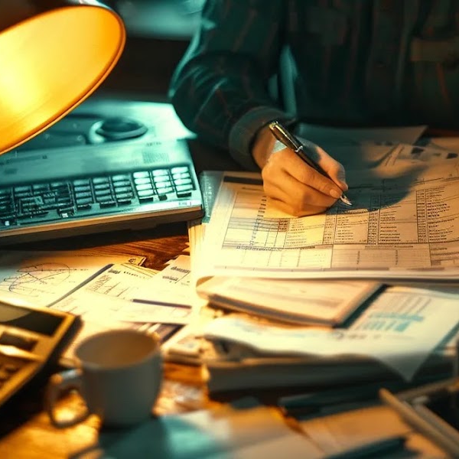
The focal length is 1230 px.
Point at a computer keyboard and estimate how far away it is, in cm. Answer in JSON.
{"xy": [89, 196], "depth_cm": 138.5}
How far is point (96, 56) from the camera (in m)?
1.18
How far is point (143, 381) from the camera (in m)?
1.00
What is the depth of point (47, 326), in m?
1.12
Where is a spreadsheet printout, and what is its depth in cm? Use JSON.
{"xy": [367, 236], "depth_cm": 128.5}
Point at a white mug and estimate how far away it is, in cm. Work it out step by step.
Pixel: (111, 379)
Edges: (47, 414), (160, 353)
Apparent size = sqrt((160 - 47)^2 + (414 - 353)^2) = 128 px
True size ≈ 10.5 cm
Depth = focal length * true size / apparent size = 1230 * 10.5 / 128 = 100.9 cm
